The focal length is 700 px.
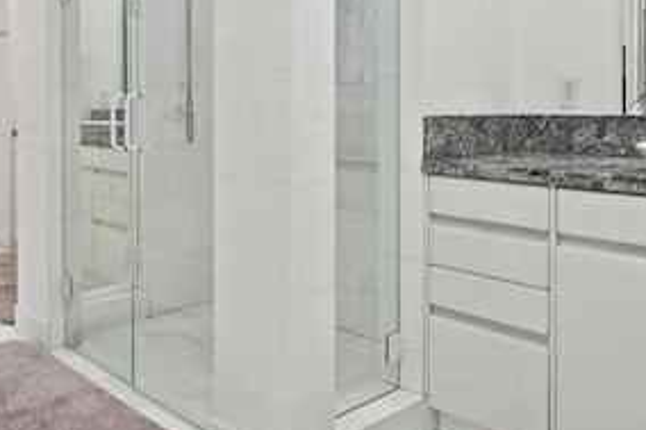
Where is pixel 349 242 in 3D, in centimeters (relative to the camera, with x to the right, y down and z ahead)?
(8, 8, 246)

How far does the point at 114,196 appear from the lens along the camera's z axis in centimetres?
295

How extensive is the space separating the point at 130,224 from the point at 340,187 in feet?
3.25

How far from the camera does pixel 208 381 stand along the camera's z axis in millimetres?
2693

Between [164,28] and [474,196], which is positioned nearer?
[474,196]

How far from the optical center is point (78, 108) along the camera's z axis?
3087mm

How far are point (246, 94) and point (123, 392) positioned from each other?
1368 millimetres

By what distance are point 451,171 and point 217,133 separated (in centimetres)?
76

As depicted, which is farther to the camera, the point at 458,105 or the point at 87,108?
the point at 87,108

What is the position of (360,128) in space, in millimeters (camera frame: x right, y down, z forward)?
(123, -304, 2410)

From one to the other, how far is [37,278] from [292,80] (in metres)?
1.96

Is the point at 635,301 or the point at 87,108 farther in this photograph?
the point at 87,108

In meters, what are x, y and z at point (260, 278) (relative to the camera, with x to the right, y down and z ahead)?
(-0.18, 0.17, 1.99)

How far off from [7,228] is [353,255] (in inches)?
141

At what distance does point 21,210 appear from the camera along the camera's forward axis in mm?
3243

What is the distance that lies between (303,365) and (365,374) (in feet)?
1.92

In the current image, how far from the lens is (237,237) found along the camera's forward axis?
204 centimetres

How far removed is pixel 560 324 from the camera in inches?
81.1

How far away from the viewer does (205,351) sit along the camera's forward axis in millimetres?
2918

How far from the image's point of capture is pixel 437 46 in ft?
7.72

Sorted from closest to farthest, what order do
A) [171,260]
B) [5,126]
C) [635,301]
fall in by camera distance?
1. [635,301]
2. [171,260]
3. [5,126]

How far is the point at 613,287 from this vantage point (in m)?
1.94

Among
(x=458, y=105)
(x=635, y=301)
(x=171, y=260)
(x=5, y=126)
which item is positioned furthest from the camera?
(x=5, y=126)
